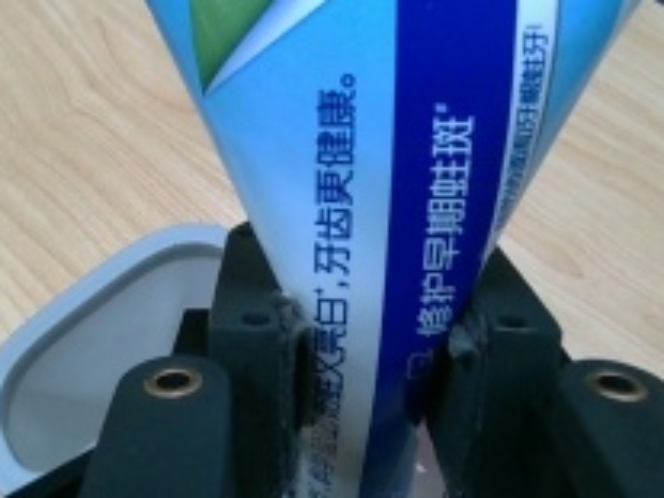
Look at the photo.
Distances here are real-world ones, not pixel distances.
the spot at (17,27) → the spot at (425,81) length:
37.7 centimeters.
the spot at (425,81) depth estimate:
6.8 centimeters.
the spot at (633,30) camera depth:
38.0 centimeters.
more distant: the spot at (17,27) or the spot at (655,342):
The spot at (17,27).
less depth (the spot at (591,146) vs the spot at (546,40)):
The spot at (546,40).
